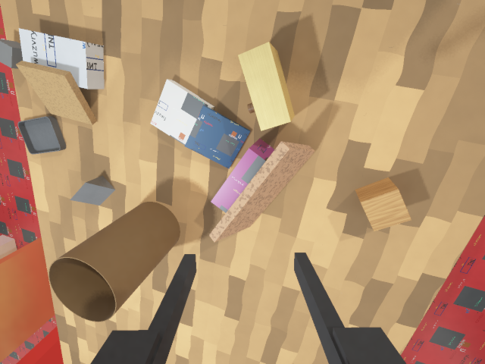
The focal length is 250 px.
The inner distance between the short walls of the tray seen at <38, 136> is 85 mm.
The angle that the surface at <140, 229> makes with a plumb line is 0°.
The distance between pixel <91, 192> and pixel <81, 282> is 174 mm.
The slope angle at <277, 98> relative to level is 0°.
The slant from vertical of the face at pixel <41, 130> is 90°.
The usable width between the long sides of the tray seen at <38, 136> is 64 mm.
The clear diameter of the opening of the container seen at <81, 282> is 110 mm.
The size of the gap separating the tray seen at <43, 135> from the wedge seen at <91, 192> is 90 mm.
